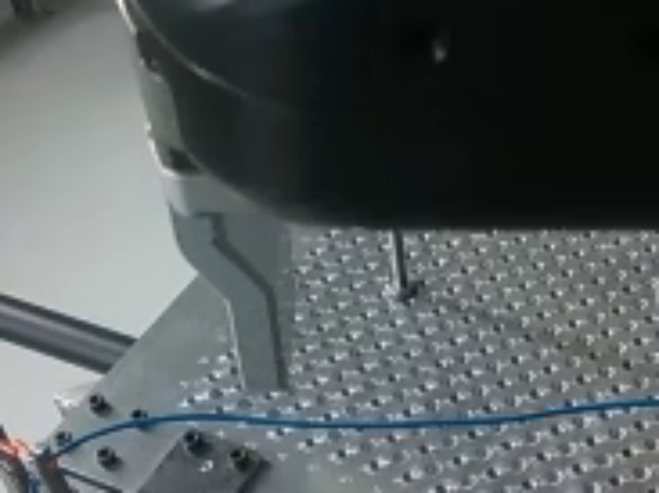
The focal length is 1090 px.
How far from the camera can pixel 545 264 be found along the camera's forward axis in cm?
68.5

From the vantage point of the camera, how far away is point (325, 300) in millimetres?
686

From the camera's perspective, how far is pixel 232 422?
615mm

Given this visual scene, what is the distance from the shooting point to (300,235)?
0.737 metres

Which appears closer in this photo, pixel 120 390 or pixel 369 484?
pixel 369 484

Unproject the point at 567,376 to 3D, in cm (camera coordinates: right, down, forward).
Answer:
(13.5, 7.3, 61.1)

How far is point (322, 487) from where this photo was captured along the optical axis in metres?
0.575

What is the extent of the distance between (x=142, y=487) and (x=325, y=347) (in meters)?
0.138

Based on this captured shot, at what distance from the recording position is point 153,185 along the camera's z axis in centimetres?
197.2

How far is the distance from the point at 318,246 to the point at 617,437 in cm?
24.4

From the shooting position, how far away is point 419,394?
61.6 cm

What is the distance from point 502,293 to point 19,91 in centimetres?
179.2

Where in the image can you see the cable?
(487,419)

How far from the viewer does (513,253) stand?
0.697 m

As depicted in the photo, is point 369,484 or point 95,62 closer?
point 369,484

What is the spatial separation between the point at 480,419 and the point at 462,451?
0.020 meters

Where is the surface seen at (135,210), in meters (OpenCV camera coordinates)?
(-0.336, -0.061, 1.925)
